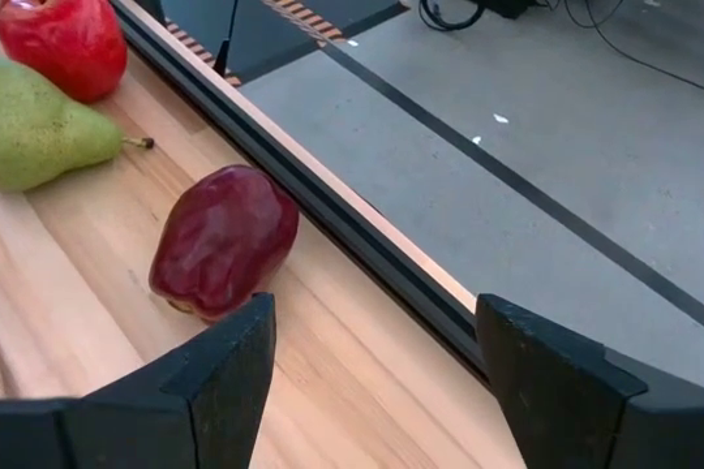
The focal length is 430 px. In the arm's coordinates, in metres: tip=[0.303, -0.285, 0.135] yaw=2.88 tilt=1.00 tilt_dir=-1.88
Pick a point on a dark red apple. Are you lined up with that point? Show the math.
Dark red apple: pixel (222, 241)
Where the gripper would land if lowered straight down: (346, 429)
Error right in the image ≈ -0.066 m
Error up in the image ≈ 0.072 m
Image right, in the arm's axes = (cos(yaw), sin(yaw)) = (cos(2.88), sin(2.88)) = (-0.966, 0.259)
Image up, in the arm's axes = (-sin(yaw), cos(yaw)) = (-0.259, -0.966)
Move = error right · image right + error up · image up = -0.066 · (-0.966, 0.259) + 0.072 · (-0.259, -0.966) = (0.045, -0.087) m
Goal = tip + move = (0.303, -0.285) + (0.045, -0.087) = (0.348, -0.372) m
Length of the move = √(0.045² + (-0.087)²) = 0.098 m
Lined up (within 0.02 m)? 0.098 ≥ 0.02, so no
